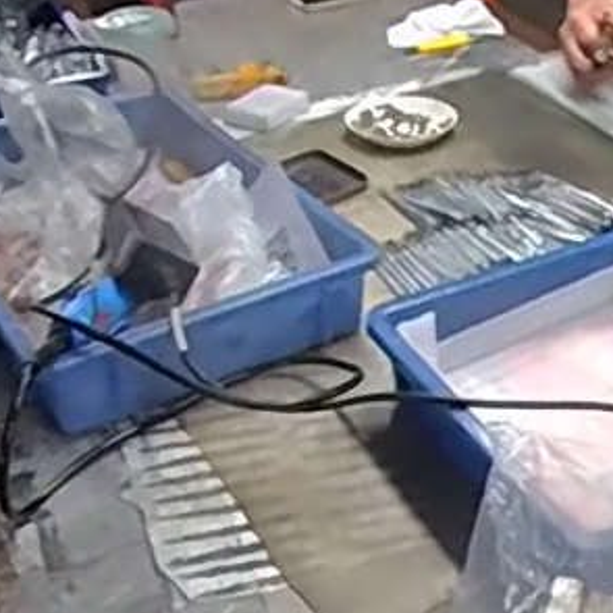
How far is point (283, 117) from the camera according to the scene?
128.3cm

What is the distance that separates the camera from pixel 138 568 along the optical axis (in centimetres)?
73.6

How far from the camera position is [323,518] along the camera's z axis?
0.755 m

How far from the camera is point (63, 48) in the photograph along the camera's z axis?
48.74 inches

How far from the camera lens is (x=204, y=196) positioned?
954mm

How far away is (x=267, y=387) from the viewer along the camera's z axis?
35.20 inches

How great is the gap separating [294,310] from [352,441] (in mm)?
122

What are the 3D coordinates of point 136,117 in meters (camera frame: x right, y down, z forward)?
(-0.165, -0.183, 1.154)

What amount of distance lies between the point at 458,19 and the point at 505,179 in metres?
0.435

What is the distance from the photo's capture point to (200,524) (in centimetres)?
76.3

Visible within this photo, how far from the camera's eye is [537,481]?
25.01 inches

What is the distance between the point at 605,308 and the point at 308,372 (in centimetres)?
24.0

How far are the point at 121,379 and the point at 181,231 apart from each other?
0.564ft

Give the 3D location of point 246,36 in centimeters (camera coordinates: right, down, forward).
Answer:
(-7.2, -33.0, 144.9)

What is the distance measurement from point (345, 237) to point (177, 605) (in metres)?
0.347

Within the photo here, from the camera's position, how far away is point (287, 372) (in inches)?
35.18

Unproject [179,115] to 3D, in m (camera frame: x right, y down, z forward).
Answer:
(-0.122, -0.184, 1.146)

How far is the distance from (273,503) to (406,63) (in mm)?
744
